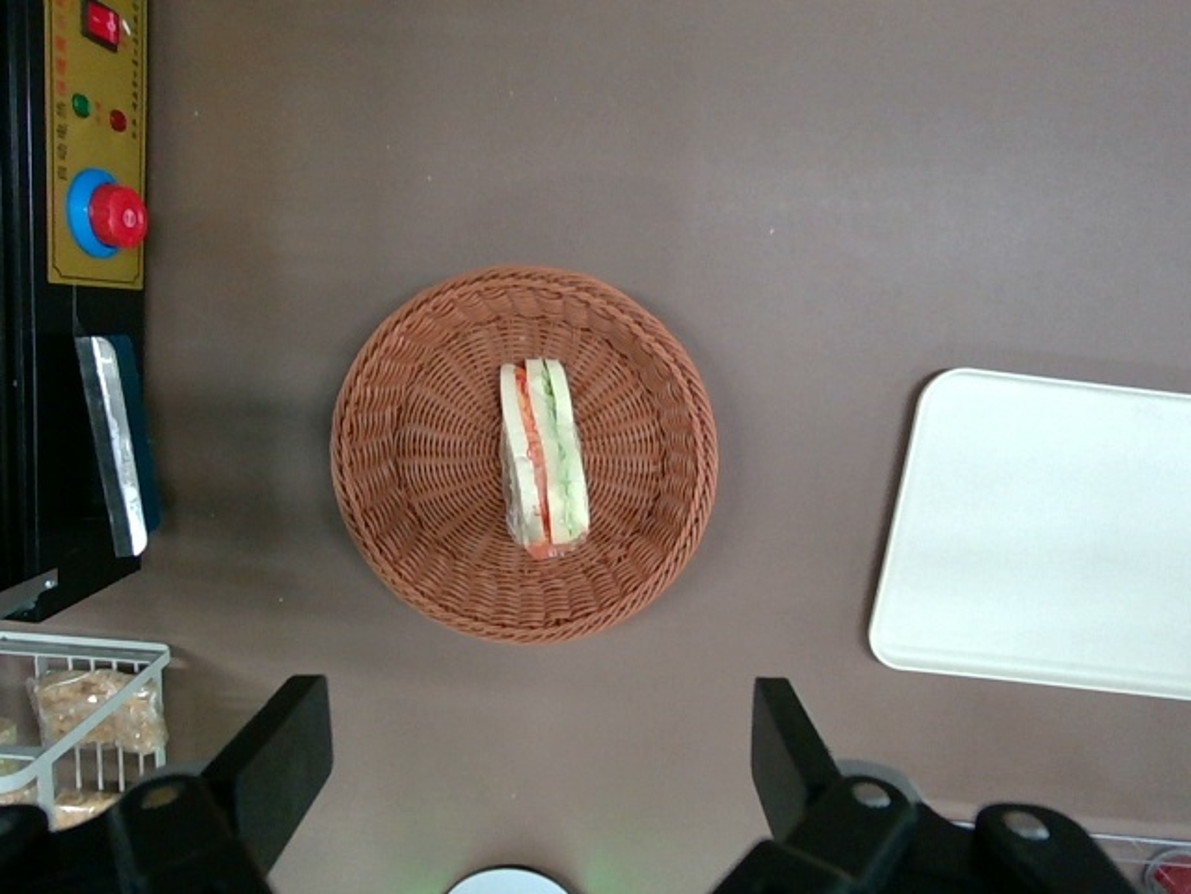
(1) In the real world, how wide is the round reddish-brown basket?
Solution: Edge to edge, the round reddish-brown basket spans 29.3 centimetres.
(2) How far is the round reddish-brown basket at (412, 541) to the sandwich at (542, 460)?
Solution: Straight-line distance, the round reddish-brown basket to the sandwich: 15.5 centimetres.
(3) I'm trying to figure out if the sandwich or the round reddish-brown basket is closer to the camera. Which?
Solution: Of the sandwich and the round reddish-brown basket, the camera is closer to the sandwich.
